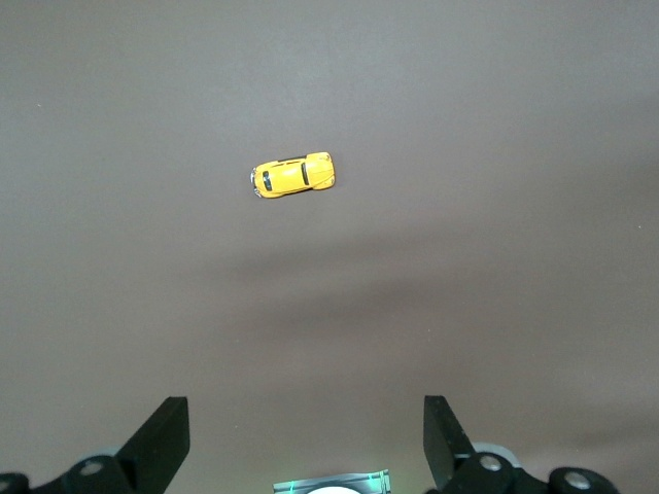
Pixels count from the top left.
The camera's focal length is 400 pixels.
the car distance along gripper axis:
37 centimetres
Gripper-view vertical move to the car:
up
